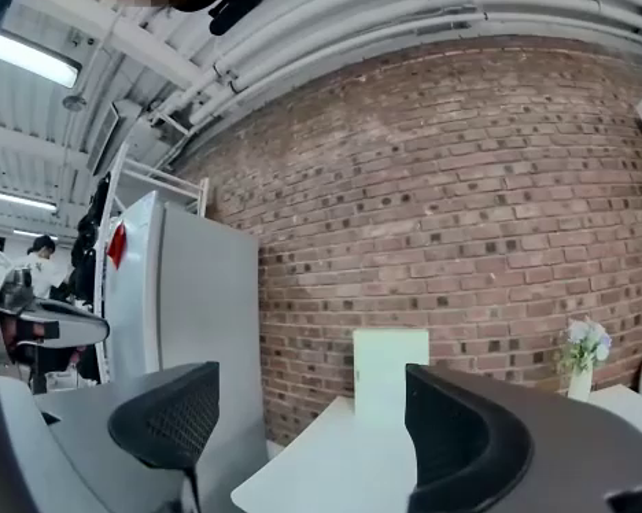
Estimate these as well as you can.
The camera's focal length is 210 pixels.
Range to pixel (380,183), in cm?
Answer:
about 83.9 cm
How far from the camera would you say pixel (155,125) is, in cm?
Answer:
about 124.1 cm
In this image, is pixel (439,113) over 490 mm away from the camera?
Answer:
yes
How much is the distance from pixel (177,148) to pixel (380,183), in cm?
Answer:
about 175.4 cm
